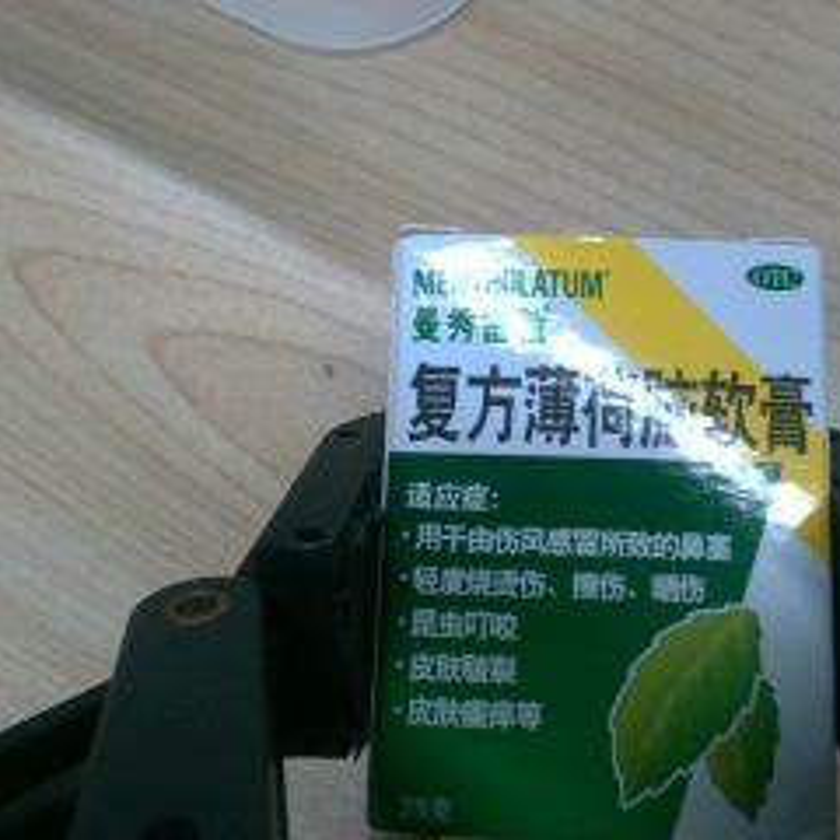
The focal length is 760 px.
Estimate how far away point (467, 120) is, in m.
0.132
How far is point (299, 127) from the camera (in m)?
0.132
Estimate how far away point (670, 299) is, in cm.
8.1
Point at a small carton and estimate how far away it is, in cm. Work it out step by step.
Pixel: (610, 526)
Edges: (386, 531), (827, 544)
Span in the image = √((827 - 386)² + (544 - 531)²) = 441 px
Physical span ≈ 4.5 cm
Distance from the camera = focal length · physical span / span in the image = 760 · 4.5 / 441 = 7.8 cm
